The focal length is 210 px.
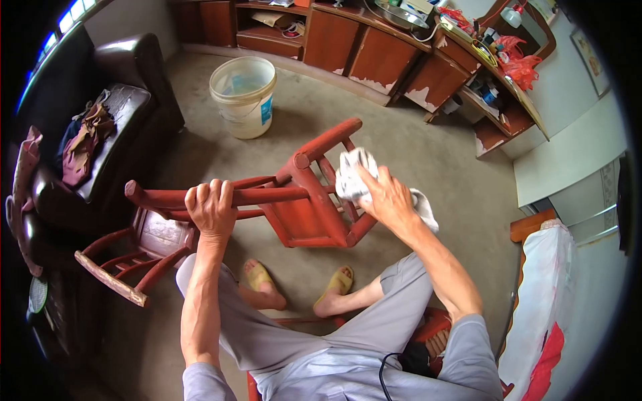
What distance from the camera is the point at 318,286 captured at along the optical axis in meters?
0.816

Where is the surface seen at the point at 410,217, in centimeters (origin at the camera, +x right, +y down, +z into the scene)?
(17.8, 3.0, 37.2)

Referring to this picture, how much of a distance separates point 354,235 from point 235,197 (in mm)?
290

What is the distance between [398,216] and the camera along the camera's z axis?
377mm

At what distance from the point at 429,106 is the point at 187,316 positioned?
1484 millimetres

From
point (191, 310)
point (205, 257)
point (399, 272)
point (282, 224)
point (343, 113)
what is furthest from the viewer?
point (343, 113)

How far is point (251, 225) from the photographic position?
32.94 inches

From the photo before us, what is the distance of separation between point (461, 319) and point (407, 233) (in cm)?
20.7

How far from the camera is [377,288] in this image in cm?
61.7

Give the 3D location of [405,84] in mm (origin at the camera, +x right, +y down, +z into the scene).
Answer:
(525, -716, 1025)

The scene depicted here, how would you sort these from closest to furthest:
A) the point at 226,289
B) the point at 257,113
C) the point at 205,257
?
the point at 205,257 < the point at 226,289 < the point at 257,113

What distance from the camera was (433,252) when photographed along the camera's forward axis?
0.342 m

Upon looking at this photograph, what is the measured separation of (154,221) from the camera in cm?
59.9

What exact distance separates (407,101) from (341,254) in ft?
3.584

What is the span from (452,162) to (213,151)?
151.3 cm

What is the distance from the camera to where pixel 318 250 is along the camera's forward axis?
0.892 meters

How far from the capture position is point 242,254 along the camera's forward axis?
83.9cm

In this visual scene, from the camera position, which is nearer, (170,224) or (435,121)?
(170,224)

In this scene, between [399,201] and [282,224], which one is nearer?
[399,201]

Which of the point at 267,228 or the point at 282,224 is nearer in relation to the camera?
the point at 282,224

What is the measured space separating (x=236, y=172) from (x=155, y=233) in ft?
1.585

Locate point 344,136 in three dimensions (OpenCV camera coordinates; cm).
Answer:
(7.3, -18.7, 56.4)

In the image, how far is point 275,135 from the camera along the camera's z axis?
1.021m
